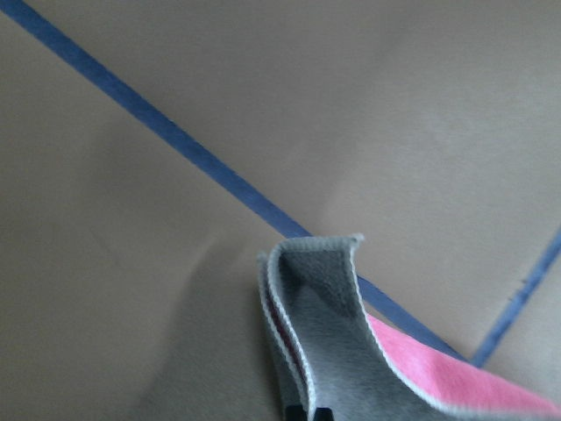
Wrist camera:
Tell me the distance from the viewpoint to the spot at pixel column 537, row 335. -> That's 25.2 cm.
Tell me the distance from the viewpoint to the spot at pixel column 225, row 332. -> That's 21.6 cm.
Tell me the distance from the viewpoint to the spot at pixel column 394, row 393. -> That's 20.4 cm.
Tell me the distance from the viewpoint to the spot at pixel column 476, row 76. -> That's 24.0 cm.
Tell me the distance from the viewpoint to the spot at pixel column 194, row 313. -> That's 21.4 cm.
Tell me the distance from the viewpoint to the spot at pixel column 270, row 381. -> That's 22.1 cm.
